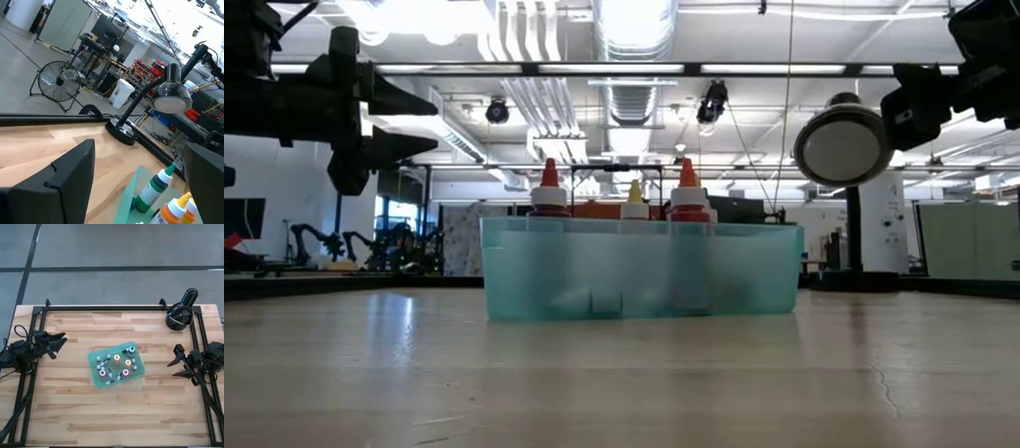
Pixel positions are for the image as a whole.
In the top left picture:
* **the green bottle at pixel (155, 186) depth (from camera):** 0.4 m
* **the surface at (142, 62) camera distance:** 4.2 m
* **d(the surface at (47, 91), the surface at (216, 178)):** 2.2 m
